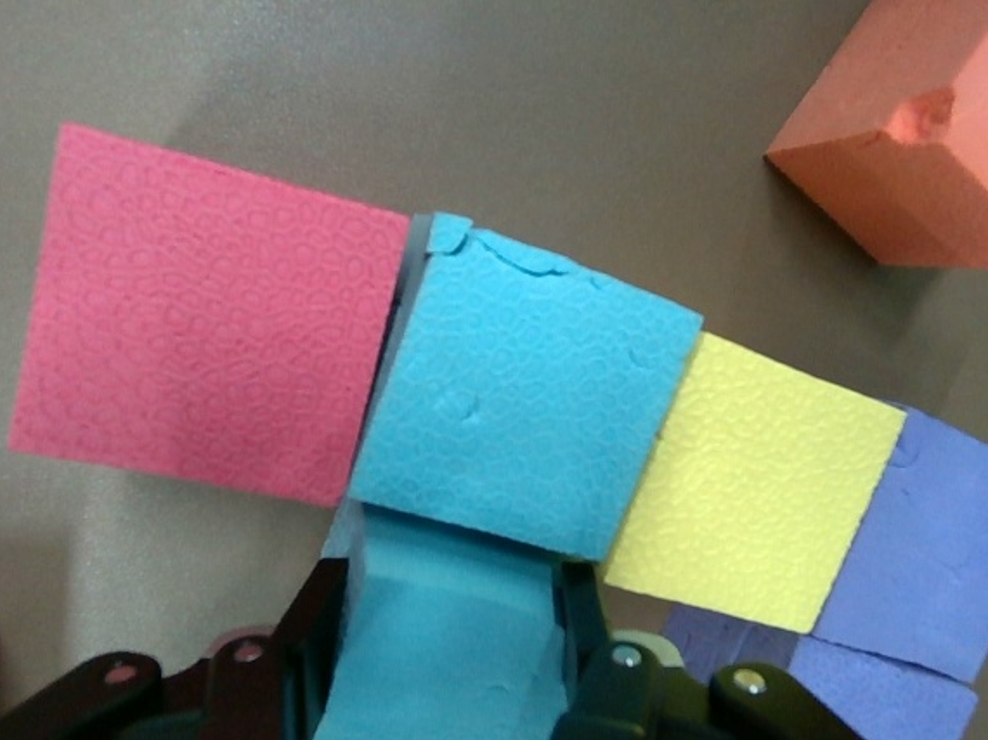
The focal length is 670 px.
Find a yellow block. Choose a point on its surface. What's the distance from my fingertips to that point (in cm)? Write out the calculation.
Where the fingertips would meet: at (453, 618), depth ~ 16.4 cm
Yellow block: at (751, 486), depth ~ 15.0 cm
Forward = object depth - fingertip depth = 15.0 - 16.4 = -1.4 cm
Right of the fingertips ~ 6.7 cm
Down from the fingertips ~ -3.5 cm
Distance = sqrt(forward**2 + right**2 + down**2) = sqrt((-1.4)**2 + 6.7**2 + (-3.5)**2) = 7.7 cm
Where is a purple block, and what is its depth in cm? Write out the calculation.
Location: (952, 550)
Edges: (893, 657), (986, 445)
Size in the image = sqrt((986 - 893)**2 + (657 - 445)**2) = 232 px
True size ~ 6.0 cm
Distance = focal length * true size / size in the image = 670 * 6.0 / 232 = 17.3 cm
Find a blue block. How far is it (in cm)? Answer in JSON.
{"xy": [517, 409], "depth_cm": 13.6}
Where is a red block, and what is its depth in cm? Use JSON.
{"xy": [203, 338], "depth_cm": 12.2}
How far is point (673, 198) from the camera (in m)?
0.200
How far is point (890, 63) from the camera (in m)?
0.173
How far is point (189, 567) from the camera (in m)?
0.188
